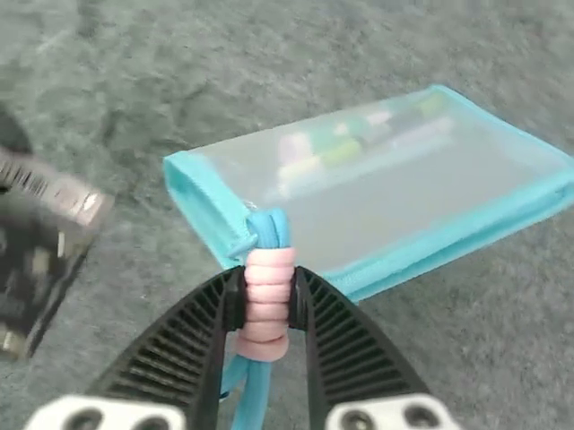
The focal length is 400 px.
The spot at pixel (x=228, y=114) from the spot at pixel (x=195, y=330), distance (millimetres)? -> 206
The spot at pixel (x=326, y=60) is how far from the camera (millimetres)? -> 300
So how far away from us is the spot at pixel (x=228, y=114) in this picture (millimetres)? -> 280
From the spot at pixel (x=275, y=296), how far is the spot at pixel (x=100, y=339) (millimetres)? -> 174
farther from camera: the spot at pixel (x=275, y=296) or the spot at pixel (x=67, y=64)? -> spot at pixel (x=67, y=64)
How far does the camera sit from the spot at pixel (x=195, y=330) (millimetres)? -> 100
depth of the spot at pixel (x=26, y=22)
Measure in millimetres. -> 258
